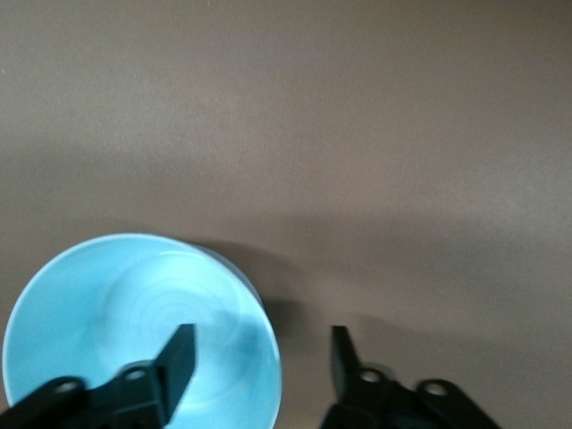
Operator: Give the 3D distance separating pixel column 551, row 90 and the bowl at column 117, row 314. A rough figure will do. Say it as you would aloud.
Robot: Twenty-four centimetres.
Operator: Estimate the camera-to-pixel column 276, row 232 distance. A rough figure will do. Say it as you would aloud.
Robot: Eighteen centimetres.
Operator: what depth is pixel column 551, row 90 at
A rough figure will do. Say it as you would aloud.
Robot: Seventeen centimetres.
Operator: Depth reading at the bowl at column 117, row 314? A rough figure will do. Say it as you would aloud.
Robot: Eighteen centimetres.
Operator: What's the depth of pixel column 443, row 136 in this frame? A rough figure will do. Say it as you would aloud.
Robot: Seventeen centimetres.
